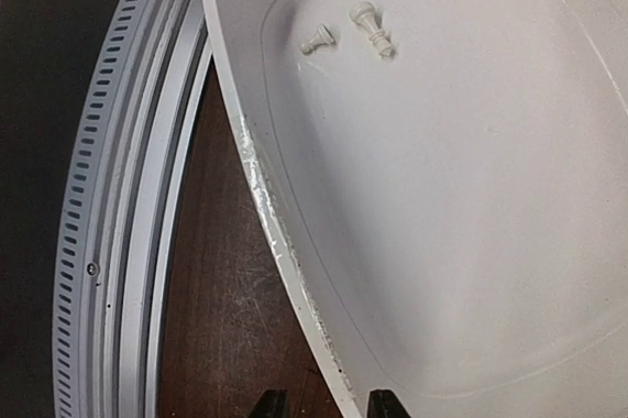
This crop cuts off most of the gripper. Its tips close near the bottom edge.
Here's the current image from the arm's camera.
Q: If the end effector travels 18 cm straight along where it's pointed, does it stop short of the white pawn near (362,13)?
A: Yes
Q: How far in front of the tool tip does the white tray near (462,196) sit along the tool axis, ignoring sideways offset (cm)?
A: 15.0 cm
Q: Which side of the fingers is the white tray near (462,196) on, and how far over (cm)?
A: 8.8 cm right
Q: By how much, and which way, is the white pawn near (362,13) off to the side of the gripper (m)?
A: 0.027 m right
